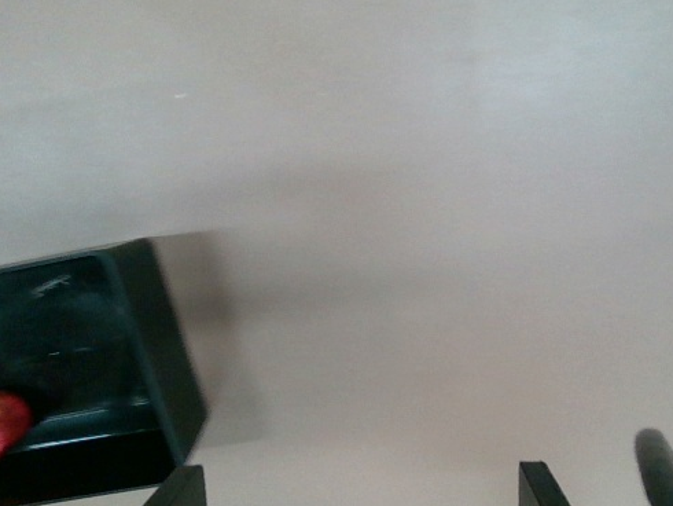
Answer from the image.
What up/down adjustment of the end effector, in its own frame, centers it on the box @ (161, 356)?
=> down by 5.8 cm
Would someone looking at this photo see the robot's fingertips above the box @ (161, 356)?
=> no
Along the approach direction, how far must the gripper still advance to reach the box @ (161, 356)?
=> 34.7 cm
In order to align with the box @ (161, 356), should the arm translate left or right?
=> left
